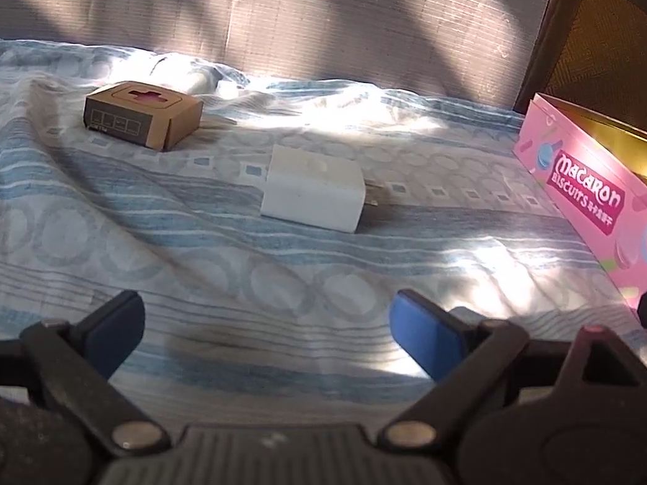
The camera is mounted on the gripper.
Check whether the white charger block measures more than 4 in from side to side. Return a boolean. False
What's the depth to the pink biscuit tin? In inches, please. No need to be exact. 11 in
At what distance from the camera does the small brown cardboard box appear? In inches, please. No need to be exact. 11 in
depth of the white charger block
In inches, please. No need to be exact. 10 in
